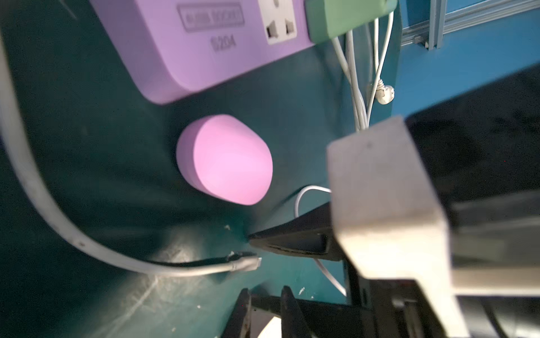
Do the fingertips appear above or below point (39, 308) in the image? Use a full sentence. In the image, the fingertips are above point (39, 308).
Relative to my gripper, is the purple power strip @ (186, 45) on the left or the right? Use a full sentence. Measured against the claw, the purple power strip lies left.
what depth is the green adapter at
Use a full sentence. The z-distance from the camera to the green adapter is 11.5 cm.
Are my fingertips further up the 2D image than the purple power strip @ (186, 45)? No.
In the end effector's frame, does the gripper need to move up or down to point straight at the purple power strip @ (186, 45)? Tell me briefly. Shift up.
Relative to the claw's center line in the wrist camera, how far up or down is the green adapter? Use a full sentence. In end-effector coordinates, the vertical delta from the gripper's pointing axis to the green adapter is 12.1 cm up.
